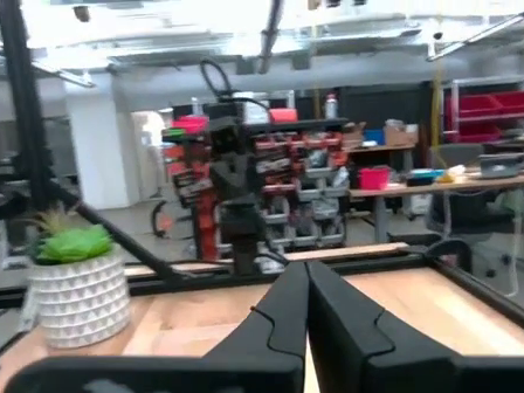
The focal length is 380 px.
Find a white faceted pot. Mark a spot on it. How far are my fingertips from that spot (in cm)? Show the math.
Where the fingertips would meet: pixel (304, 277), depth ≈ 10.9 cm
White faceted pot: pixel (82, 297), depth ≈ 54.5 cm
Forward = object depth - fingertip depth = 54.5 - 10.9 = 43.6 cm
Right of the fingertips ≈ -27.8 cm
Down from the fingertips ≈ 10.4 cm
Straight-line distance = sqrt(forward^2 + right^2 + down^2) = sqrt(43.6^2 + (-27.8)^2 + 10.4^2) = 52.7 cm
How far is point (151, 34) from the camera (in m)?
4.774
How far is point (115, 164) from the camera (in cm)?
529.0
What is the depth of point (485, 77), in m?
4.929
